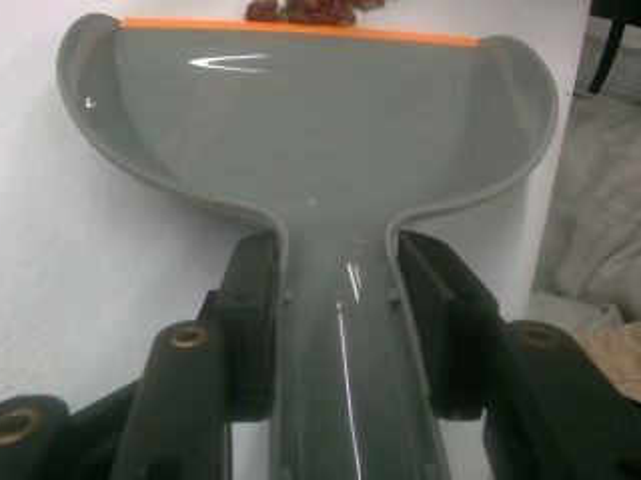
* **distance camera to the spot at (223, 403):** 56 millimeters
* **the spot at (137, 195) distance from the spot at (427, 125):** 118 millimeters
* **range to the spot at (273, 263):** 92 millimeters
